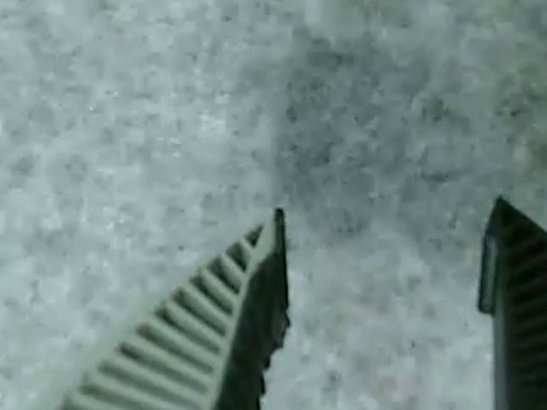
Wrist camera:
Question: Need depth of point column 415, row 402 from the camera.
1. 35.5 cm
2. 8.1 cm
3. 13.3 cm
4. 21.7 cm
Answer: 3

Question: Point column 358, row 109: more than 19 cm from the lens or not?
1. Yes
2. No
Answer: 2

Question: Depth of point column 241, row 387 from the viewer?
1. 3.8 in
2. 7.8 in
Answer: 1

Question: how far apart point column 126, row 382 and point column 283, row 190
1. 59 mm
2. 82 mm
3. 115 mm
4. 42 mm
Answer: 4

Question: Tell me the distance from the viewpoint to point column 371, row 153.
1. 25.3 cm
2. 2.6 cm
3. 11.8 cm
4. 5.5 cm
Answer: 3

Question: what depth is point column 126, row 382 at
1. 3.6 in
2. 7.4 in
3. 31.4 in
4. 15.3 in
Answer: 1

